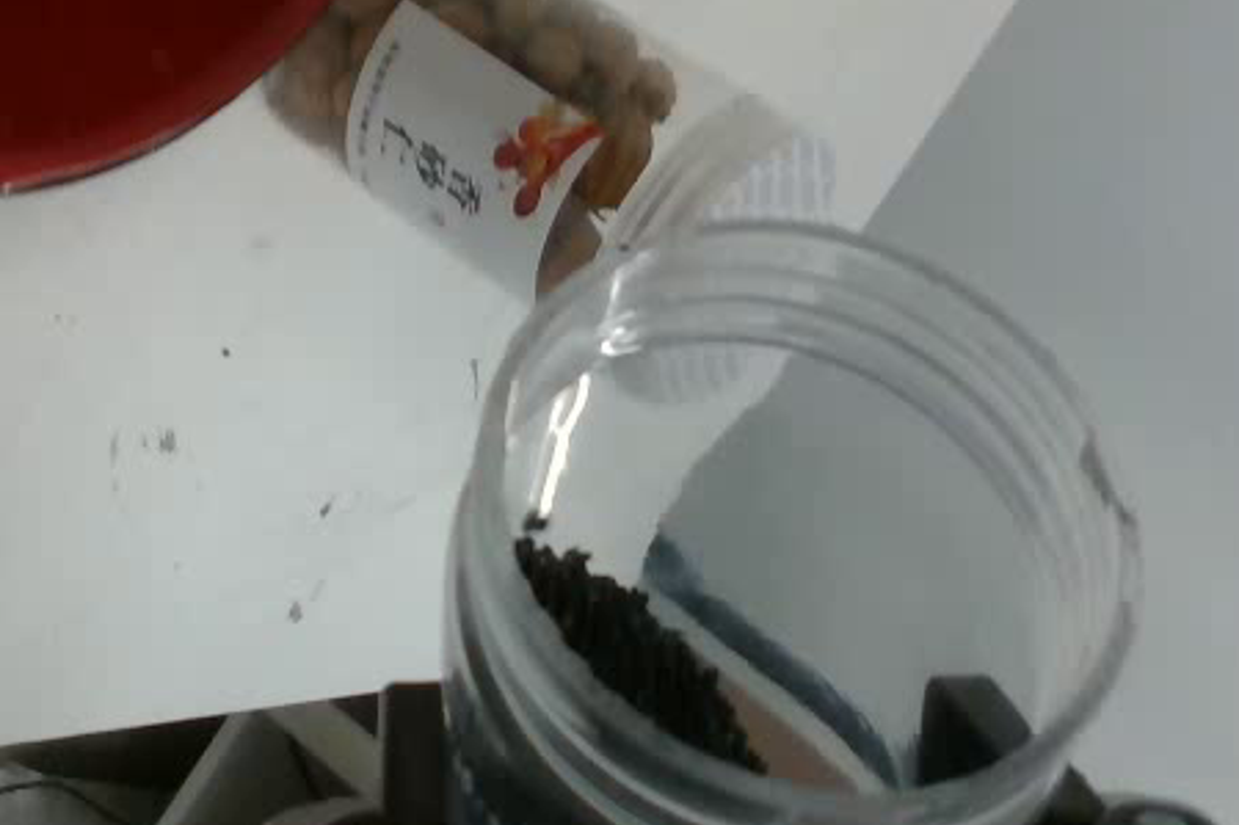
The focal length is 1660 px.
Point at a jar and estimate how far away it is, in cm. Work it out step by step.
Position in the image: (498, 103)
Edge pixels: (474, 263), (622, 21)
Apparent size = √((622 − 474)² + (263 − 21)²) = 284 px
Actual size ≈ 6.0 cm
Distance = focal length × actual size / apparent size = 1660 × 6.0 / 284 = 35.1 cm
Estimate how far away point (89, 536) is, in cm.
45.7
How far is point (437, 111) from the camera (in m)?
0.359
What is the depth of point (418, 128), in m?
0.363
